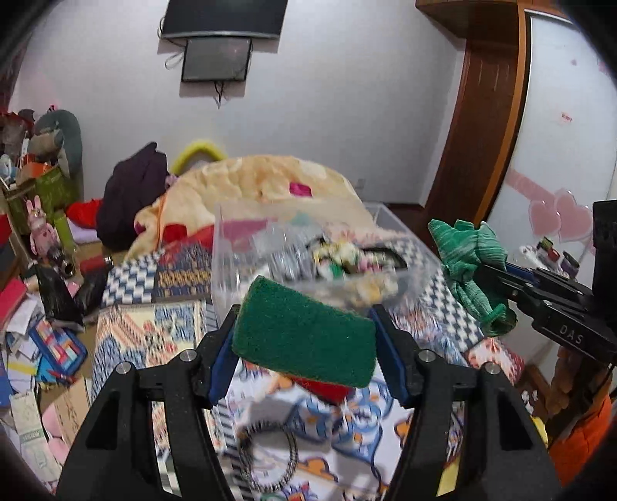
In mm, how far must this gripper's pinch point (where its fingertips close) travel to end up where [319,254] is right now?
147

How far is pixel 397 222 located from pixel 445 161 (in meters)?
2.212

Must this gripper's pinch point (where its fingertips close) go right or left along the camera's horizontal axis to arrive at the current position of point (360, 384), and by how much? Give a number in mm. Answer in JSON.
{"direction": "right", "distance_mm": 22}

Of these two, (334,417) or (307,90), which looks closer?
(334,417)

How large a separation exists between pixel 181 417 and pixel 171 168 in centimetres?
161.5

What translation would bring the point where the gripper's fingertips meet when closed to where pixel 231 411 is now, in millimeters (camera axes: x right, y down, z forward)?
(-68, 107, 32)

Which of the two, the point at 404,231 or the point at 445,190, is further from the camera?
the point at 445,190

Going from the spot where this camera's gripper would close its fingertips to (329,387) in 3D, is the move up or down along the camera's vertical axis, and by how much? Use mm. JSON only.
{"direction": "down", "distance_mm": 88}

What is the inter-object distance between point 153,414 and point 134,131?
158.3 centimetres

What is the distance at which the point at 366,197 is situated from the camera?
207.5 cm

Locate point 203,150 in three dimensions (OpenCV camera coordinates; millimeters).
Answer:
(-674, -630, 1311)

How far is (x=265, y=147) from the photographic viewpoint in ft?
4.856

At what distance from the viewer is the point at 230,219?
30.7cm

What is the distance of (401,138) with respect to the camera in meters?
1.816

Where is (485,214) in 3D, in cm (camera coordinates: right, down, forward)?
(105.0, -20.3, 111.8)

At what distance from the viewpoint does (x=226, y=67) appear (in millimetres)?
1009

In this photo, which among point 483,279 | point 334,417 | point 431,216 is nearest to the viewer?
point 483,279

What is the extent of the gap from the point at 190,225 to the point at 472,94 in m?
2.453

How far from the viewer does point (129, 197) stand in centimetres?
60.1

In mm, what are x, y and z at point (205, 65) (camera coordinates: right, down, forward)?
(-588, -1044, 953)

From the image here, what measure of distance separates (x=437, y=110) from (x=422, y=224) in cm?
116.3

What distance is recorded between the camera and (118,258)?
2.015 feet

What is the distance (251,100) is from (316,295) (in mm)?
1475

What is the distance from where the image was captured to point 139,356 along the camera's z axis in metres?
0.180

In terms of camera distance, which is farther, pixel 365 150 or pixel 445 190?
pixel 445 190

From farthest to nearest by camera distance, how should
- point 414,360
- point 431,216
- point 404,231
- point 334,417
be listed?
point 431,216, point 404,231, point 334,417, point 414,360

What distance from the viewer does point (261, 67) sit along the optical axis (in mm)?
1134
